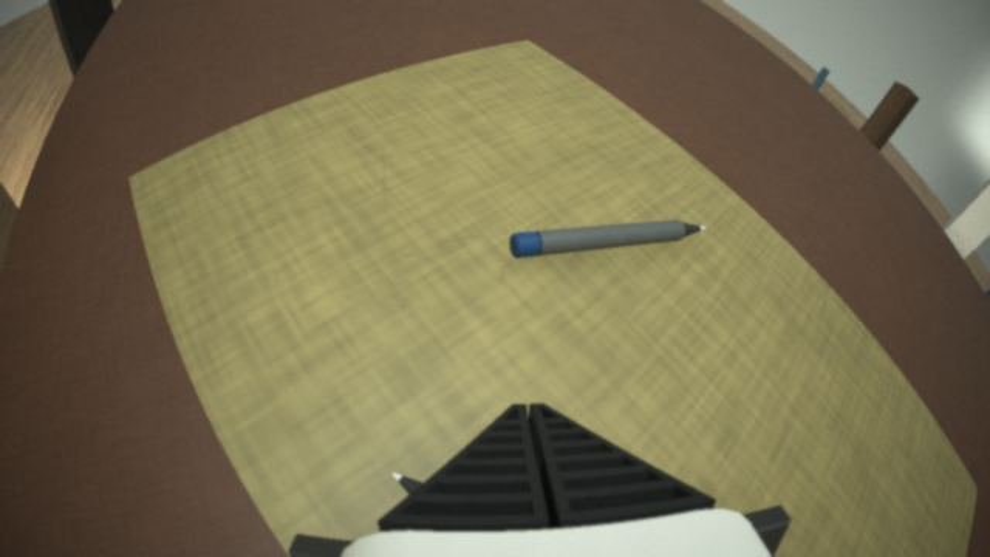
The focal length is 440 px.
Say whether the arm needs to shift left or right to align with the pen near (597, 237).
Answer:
right
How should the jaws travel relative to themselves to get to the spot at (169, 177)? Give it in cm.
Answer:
left 16.1 cm, then up 7.8 cm, then forward 5.4 cm
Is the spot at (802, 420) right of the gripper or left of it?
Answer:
right
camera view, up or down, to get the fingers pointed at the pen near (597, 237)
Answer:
up
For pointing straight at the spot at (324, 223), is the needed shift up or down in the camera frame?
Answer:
up
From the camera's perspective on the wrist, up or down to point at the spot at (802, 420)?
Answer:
down
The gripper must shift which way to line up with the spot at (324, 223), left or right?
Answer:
left
